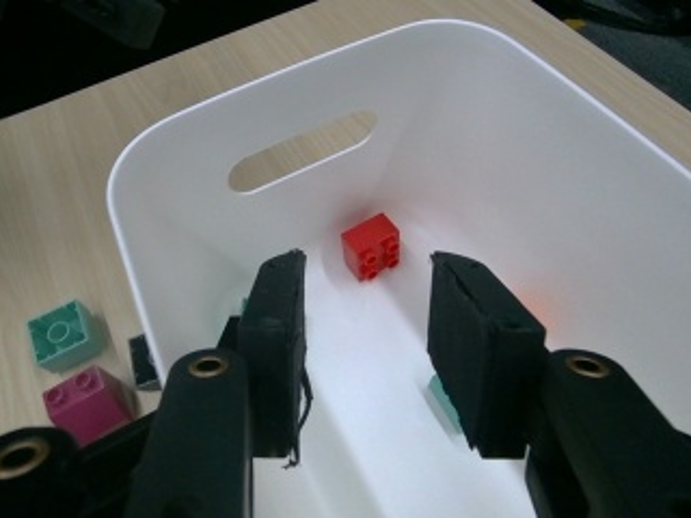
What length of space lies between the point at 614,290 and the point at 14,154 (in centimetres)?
44.1

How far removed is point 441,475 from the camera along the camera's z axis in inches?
9.82

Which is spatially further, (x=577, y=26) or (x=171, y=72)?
(x=577, y=26)

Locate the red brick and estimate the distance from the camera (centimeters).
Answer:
(370,247), 28.5 centimeters

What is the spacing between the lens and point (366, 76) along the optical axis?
218mm

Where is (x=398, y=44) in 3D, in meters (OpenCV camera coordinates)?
(0.024, -0.097, 0.212)

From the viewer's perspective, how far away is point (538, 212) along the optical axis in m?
0.235

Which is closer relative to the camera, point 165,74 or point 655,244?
point 655,244

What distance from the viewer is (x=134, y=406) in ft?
0.892

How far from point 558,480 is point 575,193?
0.169 meters

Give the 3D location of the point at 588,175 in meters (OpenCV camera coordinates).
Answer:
(0.102, -0.035, 0.200)

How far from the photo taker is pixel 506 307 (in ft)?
0.260

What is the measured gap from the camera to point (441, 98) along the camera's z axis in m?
0.243

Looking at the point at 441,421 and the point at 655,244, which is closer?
the point at 655,244

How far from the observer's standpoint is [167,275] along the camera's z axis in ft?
0.634

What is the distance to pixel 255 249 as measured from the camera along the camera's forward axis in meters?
0.274

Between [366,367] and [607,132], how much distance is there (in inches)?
6.80

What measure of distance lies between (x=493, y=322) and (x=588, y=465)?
0.080ft
